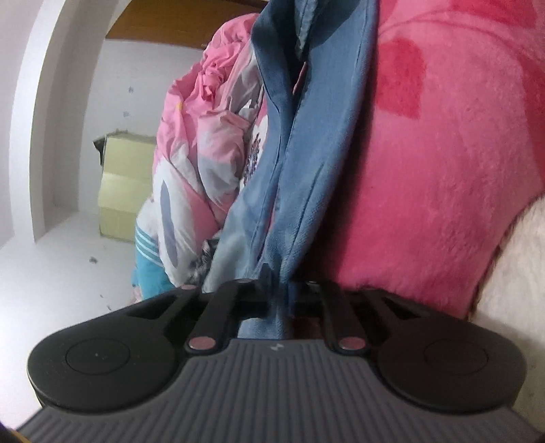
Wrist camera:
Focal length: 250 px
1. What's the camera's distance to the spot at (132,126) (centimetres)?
Estimated at 226.9 cm.
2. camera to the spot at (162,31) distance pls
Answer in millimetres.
It's 1736 mm away.
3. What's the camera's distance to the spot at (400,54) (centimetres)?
Looks like 9.5 cm.
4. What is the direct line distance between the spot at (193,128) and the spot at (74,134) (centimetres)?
roughly 255.5 cm
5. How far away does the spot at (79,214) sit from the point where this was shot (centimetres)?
Roughly 249.1 cm from the viewpoint.
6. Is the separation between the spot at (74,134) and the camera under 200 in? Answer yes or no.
yes
